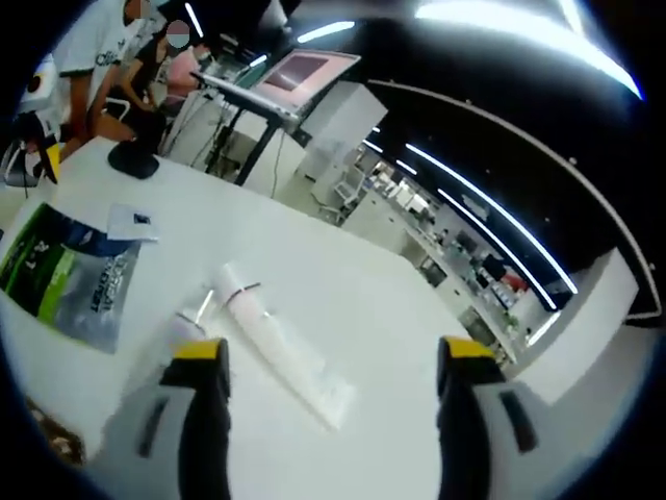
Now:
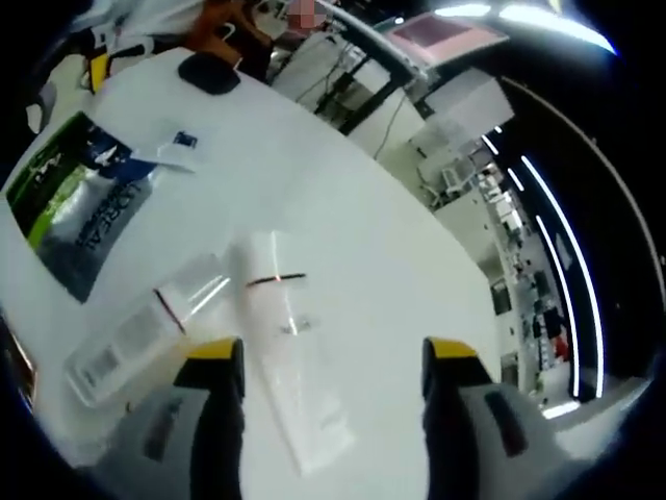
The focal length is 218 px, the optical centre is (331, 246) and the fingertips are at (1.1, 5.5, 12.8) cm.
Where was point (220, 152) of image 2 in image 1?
[170, 222]
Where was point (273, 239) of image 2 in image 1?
[227, 266]
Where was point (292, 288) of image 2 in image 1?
[256, 293]
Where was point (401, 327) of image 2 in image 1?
[357, 307]
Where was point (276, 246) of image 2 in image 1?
[231, 269]
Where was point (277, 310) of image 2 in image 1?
[251, 310]
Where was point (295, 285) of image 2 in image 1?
[257, 291]
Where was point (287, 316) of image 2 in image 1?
[260, 312]
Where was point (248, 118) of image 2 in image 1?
[176, 194]
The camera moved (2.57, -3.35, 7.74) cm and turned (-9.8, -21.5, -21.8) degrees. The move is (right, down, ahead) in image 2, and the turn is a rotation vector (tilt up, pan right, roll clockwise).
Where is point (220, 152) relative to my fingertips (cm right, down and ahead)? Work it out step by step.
Same point in image 1: (170, 222)
Lens distortion: too large to triangulate
Depth by eye ≈ 17.0 cm
Right of the camera ≈ -10.3 cm
Down from the camera ≈ -8.7 cm
From the fingertips = (right, down, depth) − fingertips = (-10.3, -8.7, 17.0) − (1.1, 5.5, 12.8) = (-11.4, -14.2, 4.2) cm
If I closed now, would that point be between the fingertips? no
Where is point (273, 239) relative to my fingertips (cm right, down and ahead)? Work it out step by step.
Same point in image 1: (227, 266)
Lens distortion: too large to triangulate
Depth by eye ≈ 14.7 cm
Right of the camera = (x − centre x) × depth ÷ focal length = (273 − 331) × 14.7 ÷ 218 = -3.9 cm
Down from the camera = (y − centre y) × depth ÷ focal length = (239 − 246) × 14.7 ÷ 218 = -0.5 cm
From the fingertips = (right, down, depth) − fingertips = (-3.9, -0.5, 14.7) − (1.1, 5.5, 12.8) = (-5.0, -6.0, 1.9) cm
If I closed now, would that point be between the fingertips? no
